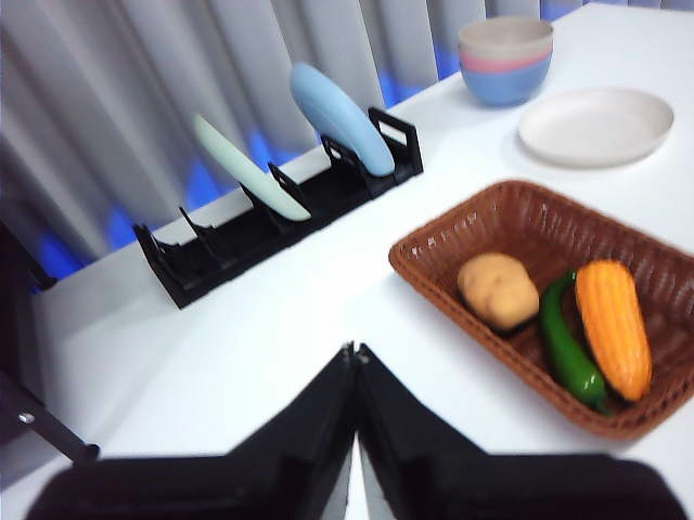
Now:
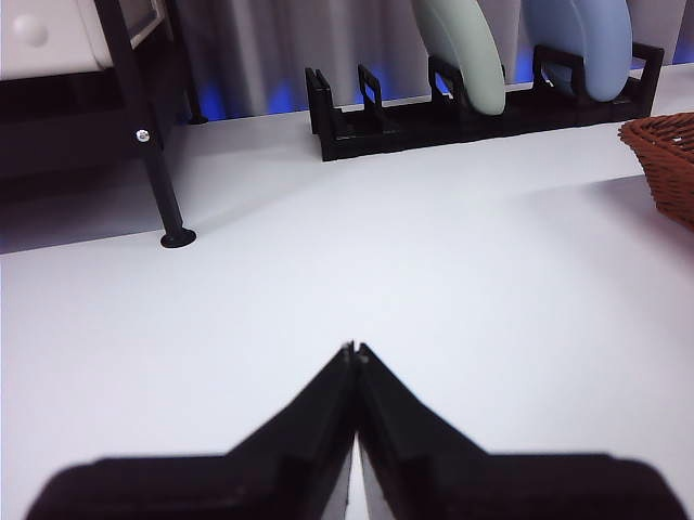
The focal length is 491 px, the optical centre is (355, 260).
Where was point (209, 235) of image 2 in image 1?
[111, 442]
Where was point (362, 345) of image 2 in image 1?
on the gripper
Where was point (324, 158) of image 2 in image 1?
[180, 306]
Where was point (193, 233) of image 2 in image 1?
[96, 446]
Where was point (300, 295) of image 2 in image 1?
hidden
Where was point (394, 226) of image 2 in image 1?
[255, 377]
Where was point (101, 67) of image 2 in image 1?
out of view
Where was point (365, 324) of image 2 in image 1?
hidden
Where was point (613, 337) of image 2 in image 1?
hidden
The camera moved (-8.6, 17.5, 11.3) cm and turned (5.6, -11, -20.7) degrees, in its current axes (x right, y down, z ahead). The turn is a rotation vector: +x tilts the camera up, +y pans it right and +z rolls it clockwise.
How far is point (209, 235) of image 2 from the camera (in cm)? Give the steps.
Match in image 1: (111, 442)
Lens distortion: small
Corrected for the turn = (111, 442) rotated by (-5.6, 11, 20.7) degrees = (160, 402)
Parallax in y = 402 - 235 = 167 px
Pixels from centre = 402 - 260 = 142 px
Depth = (focal length * move down - pixels from centre * move ahead) / parallax = (491 * 17.5 - 142 * 11.3) / 167 = (8592.5 - 1604.6) / 167 = 6987.9 / 167 = 41.8 cm
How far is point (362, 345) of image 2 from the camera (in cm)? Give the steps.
Match in image 1: it moves with the camera, so can't triangulate
Depth: about 12.8 cm
